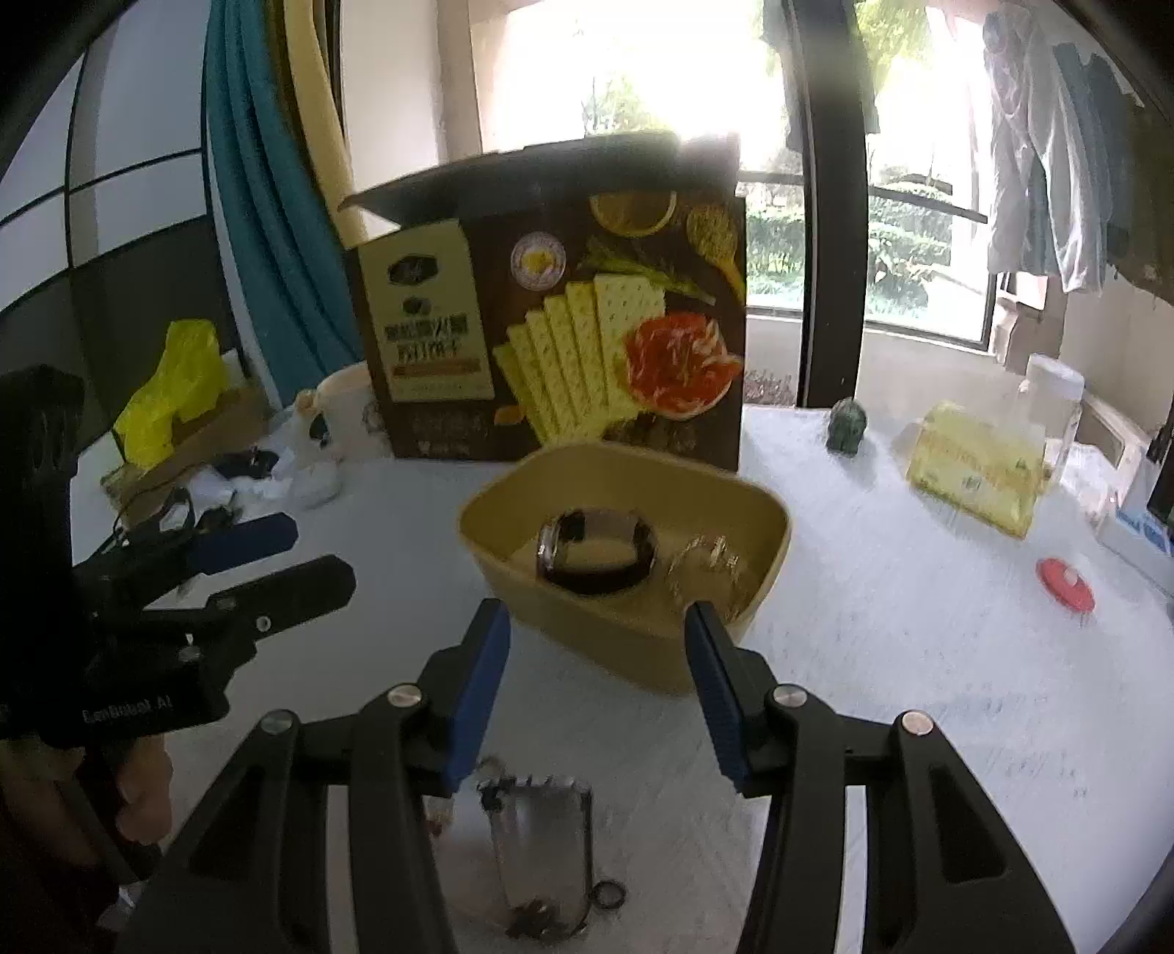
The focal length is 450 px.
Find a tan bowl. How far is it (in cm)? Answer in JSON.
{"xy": [629, 630], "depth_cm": 17.2}
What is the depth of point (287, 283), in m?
0.484
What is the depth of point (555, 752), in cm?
17.7
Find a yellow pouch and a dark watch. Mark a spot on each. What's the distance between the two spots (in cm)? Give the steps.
Yellow pouch: at (943, 459), depth: about 27.1 cm
Dark watch: at (580, 525), depth: about 26.9 cm
Difference across the image: about 28.3 cm
Depth difference = 27.1 - 26.9 = 0.2 cm
Distance = sqrt(difference across the image^2 + depth difference^2) = sqrt(28.3^2 + 0.2^2) = 28.3 cm
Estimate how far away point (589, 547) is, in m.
0.271
